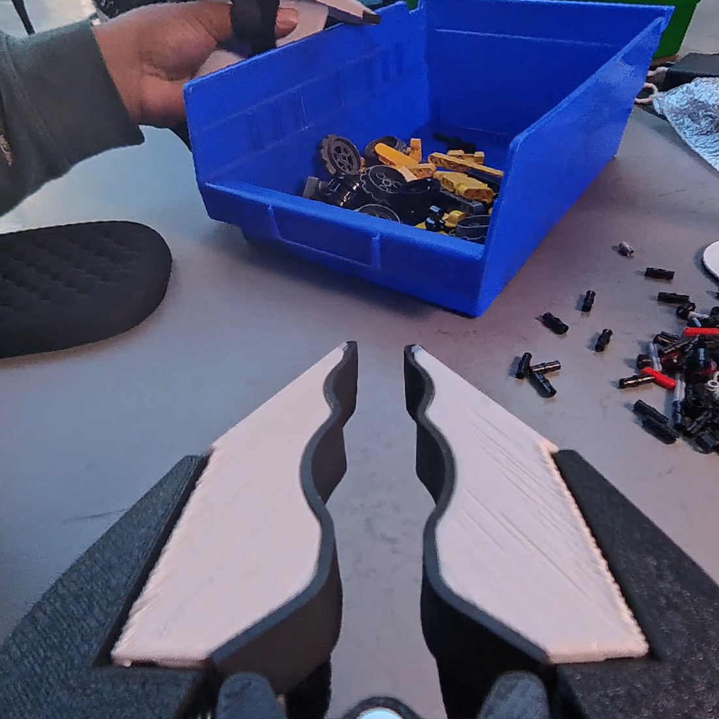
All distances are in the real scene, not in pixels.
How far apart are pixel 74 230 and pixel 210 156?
11.9 cm

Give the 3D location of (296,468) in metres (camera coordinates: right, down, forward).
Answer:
(-0.011, 0.019, 0.091)

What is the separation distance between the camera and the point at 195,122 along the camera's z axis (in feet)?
1.095

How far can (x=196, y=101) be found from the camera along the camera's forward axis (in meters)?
0.329

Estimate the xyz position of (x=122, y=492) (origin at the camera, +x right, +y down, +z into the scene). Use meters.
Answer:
(-0.105, 0.061, 0.235)

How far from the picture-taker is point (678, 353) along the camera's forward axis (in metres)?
0.261

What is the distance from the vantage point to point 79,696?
57 millimetres

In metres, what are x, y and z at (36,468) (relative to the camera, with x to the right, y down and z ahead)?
(-0.151, 0.053, 0.251)

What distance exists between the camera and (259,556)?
0.074m

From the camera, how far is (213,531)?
0.079 meters

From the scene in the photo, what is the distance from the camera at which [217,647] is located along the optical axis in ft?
0.203

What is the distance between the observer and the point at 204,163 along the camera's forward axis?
13.60 inches

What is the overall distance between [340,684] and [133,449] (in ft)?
0.490

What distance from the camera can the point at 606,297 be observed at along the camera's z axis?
0.312 m
